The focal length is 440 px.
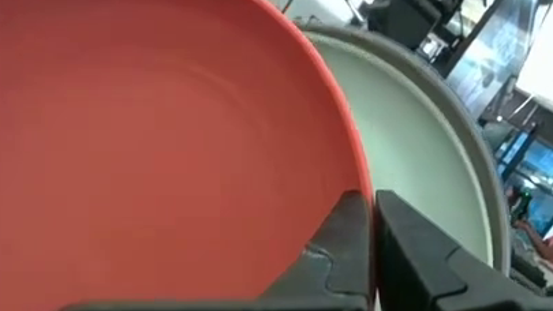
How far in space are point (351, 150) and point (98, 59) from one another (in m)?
0.10

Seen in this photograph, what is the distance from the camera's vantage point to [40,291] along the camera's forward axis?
0.17 meters

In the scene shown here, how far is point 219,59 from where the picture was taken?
15.3cm

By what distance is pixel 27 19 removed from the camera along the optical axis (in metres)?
0.16

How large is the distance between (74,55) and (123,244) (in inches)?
2.74

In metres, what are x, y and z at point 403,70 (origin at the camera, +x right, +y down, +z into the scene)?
(0.075, -0.051, 0.254)

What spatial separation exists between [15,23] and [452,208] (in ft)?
0.69

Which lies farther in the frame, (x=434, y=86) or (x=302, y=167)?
(x=434, y=86)

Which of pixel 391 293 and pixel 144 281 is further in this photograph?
pixel 144 281

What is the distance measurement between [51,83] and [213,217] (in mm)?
76

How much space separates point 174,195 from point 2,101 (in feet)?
0.23

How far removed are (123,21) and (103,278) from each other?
9.1cm

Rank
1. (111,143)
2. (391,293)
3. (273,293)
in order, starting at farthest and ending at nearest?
(111,143) > (391,293) > (273,293)

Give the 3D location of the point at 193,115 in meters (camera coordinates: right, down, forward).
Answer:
(-0.028, -0.014, 0.159)

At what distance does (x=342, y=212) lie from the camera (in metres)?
0.09

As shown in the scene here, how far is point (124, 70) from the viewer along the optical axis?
0.541 feet

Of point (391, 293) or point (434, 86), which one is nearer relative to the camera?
point (391, 293)

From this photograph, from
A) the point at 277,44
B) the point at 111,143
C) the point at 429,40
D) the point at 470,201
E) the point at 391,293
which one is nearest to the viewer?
the point at 391,293

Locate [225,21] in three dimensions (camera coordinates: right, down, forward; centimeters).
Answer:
(-1.6, -4.5, 14.8)

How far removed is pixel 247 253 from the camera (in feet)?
0.48

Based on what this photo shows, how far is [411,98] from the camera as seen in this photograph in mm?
254

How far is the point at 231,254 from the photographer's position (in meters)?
0.15

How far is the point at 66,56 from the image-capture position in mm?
166
